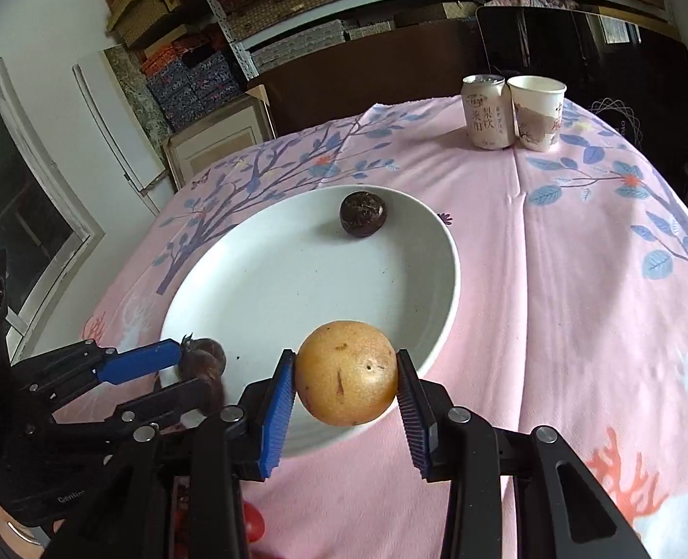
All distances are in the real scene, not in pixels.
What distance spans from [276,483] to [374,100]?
1165 millimetres

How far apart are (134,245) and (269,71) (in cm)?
101.6

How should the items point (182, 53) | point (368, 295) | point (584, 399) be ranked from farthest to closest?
1. point (182, 53)
2. point (368, 295)
3. point (584, 399)

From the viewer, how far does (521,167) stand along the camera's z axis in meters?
0.28

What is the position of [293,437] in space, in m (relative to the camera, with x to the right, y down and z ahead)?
(-0.030, 0.092, 0.157)

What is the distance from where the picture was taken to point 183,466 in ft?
0.20

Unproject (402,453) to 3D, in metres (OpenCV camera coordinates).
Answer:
(0.033, 0.099, 0.150)

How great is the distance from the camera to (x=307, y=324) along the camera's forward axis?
23.2 centimetres

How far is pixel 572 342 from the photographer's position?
146 mm

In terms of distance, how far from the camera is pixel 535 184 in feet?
0.82

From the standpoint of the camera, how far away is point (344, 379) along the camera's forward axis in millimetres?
98

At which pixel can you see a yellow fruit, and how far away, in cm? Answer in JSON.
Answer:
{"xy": [346, 379], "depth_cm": 9.8}

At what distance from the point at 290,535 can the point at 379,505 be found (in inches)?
2.36

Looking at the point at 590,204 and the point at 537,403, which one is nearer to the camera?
the point at 537,403

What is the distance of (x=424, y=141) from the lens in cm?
38.0

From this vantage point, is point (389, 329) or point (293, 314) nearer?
point (389, 329)

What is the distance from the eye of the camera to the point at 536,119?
0.26 m

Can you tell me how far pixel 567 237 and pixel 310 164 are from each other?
0.38 m
